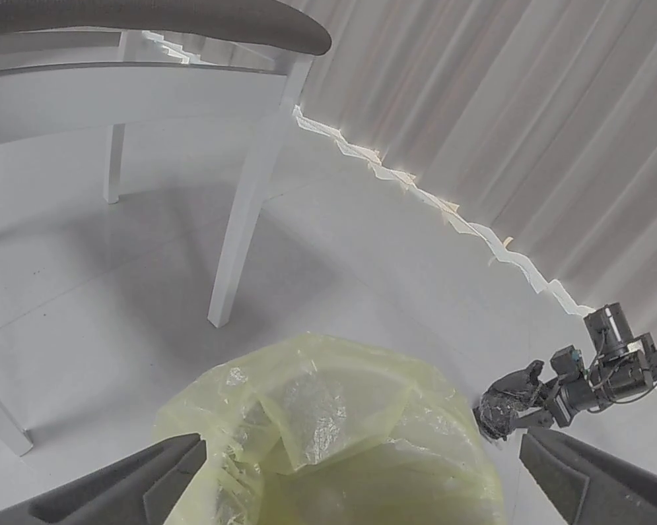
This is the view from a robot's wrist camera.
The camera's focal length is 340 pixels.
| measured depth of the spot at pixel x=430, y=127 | 1215 mm |
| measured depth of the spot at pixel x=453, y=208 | 1282 mm |
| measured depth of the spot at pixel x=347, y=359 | 255 mm |
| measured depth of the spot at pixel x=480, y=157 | 1149 mm |
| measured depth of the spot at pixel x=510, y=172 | 1107 mm |
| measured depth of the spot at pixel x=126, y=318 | 481 mm |
